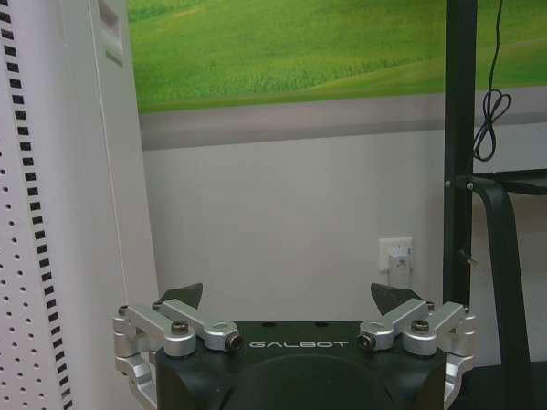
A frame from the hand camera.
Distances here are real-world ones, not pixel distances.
> distance from the point at [31, 294] to the point at [108, 33]?
Around 35.0 centimeters.
> distance from the point at [90, 7] to the point at [102, 175]?
Around 20.4 centimeters.
> distance from the point at [40, 263] to the point at [350, 182]?
Around 68.7 centimeters.
